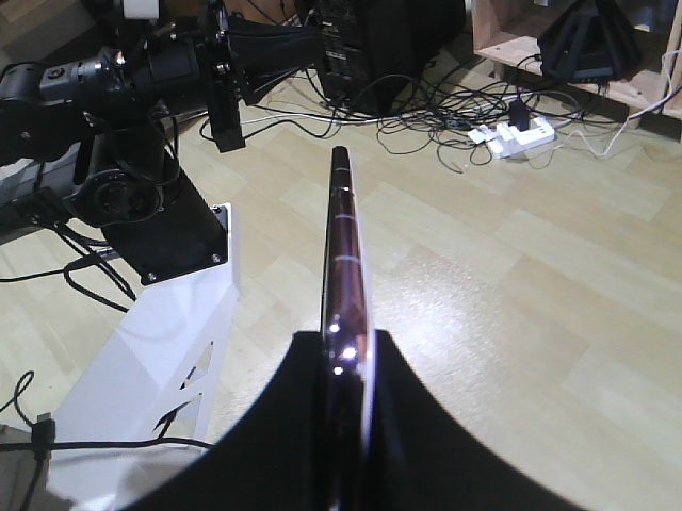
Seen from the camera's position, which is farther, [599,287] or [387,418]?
[599,287]

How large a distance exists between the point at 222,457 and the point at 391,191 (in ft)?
5.047

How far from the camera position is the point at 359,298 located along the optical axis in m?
0.118

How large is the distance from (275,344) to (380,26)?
1007mm

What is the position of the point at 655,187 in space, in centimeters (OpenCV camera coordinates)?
(81.6, -13.7, 139.1)

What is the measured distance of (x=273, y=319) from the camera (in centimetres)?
139.4

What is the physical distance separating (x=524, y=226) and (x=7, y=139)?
1253 millimetres

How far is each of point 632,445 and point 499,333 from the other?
33.5cm

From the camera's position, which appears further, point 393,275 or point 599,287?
point 393,275

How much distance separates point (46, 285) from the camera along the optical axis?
65.23 inches

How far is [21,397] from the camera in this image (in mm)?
1435

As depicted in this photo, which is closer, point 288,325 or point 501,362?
point 501,362

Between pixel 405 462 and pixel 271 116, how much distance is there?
1.968 m

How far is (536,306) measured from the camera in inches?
49.52

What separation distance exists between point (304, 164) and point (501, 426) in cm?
101.5

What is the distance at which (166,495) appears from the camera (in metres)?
0.059

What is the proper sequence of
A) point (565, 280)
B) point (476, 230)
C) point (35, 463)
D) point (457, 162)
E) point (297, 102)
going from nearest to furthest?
point (35, 463), point (565, 280), point (476, 230), point (457, 162), point (297, 102)

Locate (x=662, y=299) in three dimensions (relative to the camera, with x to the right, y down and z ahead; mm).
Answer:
(720, 134, 1203)

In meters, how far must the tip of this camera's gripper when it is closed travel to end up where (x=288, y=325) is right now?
1.279

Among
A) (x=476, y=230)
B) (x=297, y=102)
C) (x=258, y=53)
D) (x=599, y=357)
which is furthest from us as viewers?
(x=297, y=102)

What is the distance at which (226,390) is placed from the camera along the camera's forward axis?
130.1 cm

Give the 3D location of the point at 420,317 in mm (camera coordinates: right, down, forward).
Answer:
(191, 193, 1305)

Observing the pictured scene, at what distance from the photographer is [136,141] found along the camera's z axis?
40.3cm

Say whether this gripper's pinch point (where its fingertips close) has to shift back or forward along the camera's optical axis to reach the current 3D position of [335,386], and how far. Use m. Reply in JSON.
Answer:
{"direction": "back", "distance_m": 0.028}

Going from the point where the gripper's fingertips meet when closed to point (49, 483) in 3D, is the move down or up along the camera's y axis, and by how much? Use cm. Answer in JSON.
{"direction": "down", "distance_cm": 18.4}

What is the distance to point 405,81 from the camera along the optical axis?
183.9cm

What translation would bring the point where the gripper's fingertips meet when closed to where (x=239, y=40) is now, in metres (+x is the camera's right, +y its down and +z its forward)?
(-0.075, -0.175, 0.262)
